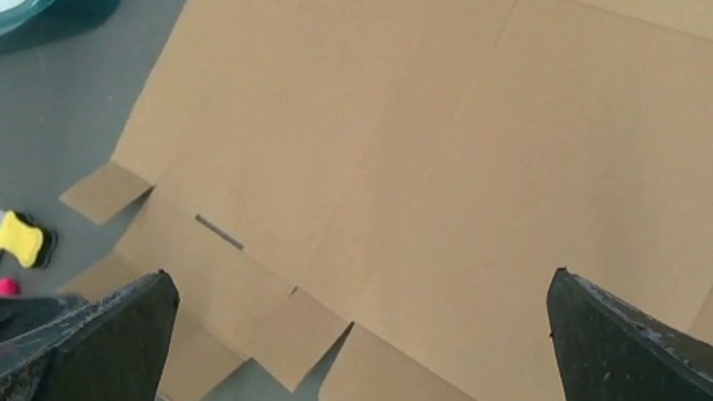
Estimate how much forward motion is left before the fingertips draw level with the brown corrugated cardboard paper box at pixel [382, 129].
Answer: 10.0in
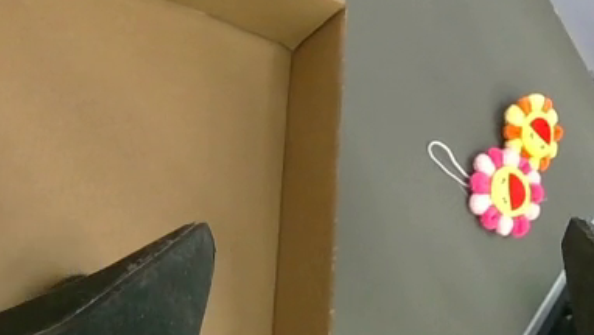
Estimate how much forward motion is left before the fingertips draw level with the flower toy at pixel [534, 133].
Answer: 10.5in
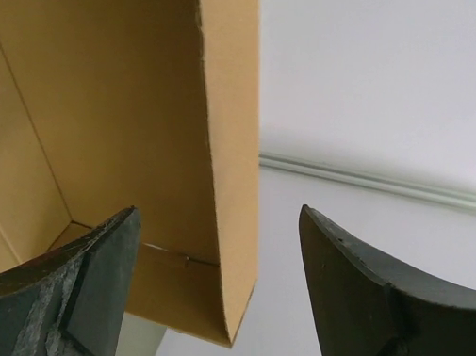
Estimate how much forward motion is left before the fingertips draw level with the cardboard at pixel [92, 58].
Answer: 4.4in
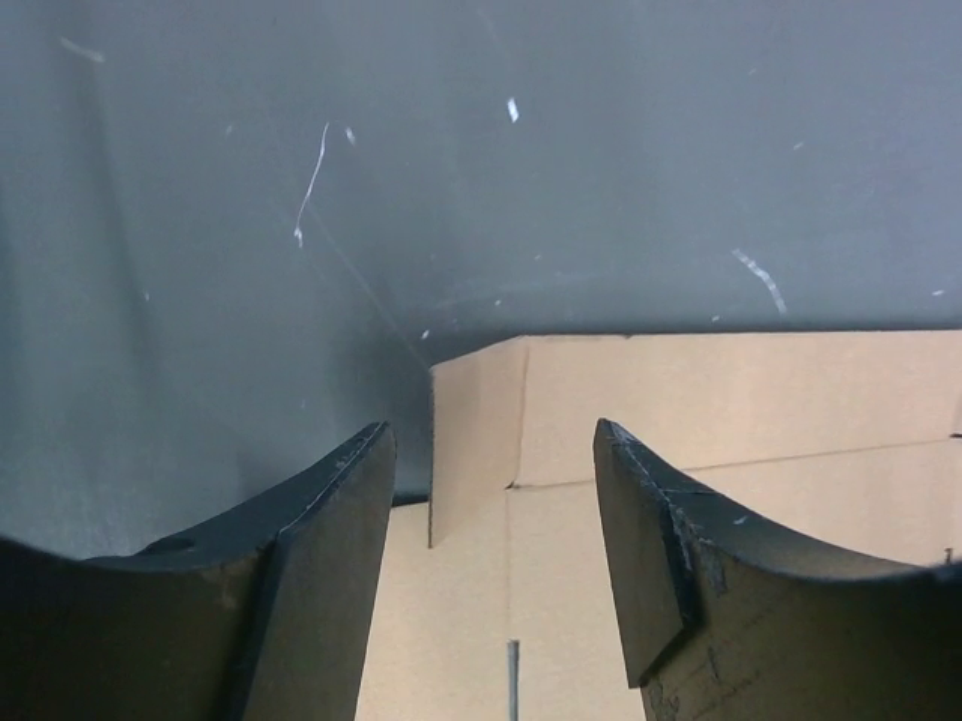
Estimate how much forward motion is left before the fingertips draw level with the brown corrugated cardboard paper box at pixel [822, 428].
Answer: 3.0in
